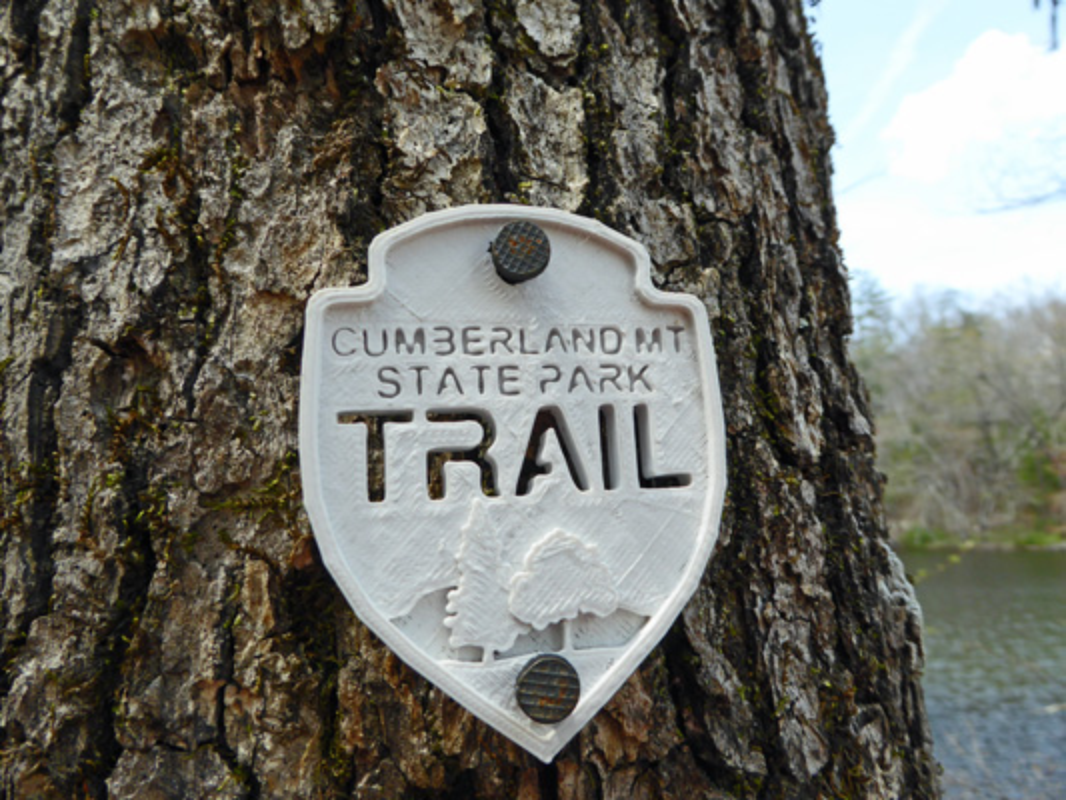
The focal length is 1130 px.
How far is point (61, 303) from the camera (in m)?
0.211
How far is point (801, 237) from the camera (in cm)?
25.3
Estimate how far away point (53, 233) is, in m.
0.215
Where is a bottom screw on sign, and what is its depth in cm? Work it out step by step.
Position in the image: (549, 689)
Edges: (543, 721), (555, 657)
Apparent span = sqrt((555 - 543)**2 + (721 - 657)**2) = 65 px
Real span ~ 1.1 cm
Depth = focal length * real span / apparent span = 1130 * 1.1 / 65 = 19.1 cm
